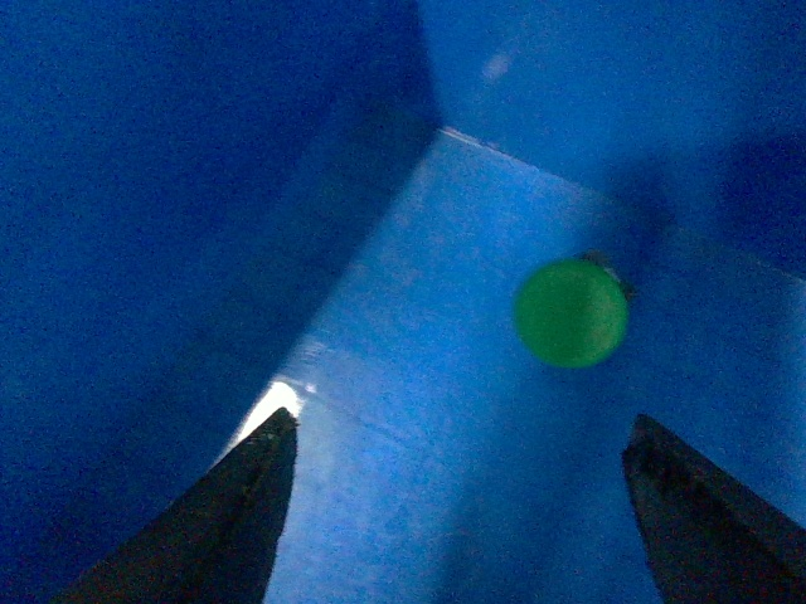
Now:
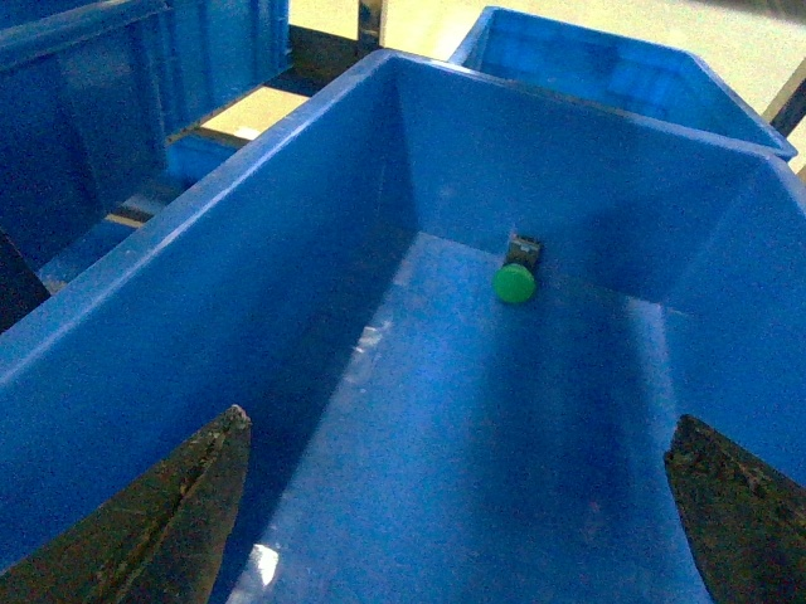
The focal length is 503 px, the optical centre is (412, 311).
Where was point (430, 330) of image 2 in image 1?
[413, 332]
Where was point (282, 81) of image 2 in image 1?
out of view
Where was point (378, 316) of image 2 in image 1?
[331, 298]
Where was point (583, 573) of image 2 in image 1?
out of view
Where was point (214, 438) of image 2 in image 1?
on the gripper
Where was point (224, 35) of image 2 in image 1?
out of view
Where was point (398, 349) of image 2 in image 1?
[350, 367]
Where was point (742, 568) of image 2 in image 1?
on the gripper
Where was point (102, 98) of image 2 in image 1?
out of view
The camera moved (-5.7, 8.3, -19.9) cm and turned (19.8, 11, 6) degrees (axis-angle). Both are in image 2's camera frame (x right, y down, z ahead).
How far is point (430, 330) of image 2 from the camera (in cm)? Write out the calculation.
Same point in image 1: (413, 332)
Lens distortion: small
With the camera's turn undone = (413, 332) rotated by (-19.8, -11, -6) degrees = (323, 524)
Disparity in y = 524 - 330 = 194 px
Pixels from centre = 524 - 311 = 213 px
Depth = (focal length * move down - pixels from centre * move ahead) / disparity = (503 * 8.3 - 213 * (-19.9)) / 194 = (4174.9 - (-4238.7)) / 194 = 8413.6 / 194 = 43.4 cm
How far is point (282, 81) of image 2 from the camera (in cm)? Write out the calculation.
Same point in image 1: out of view, so can't triangulate
Depth by eye: about 88.2 cm
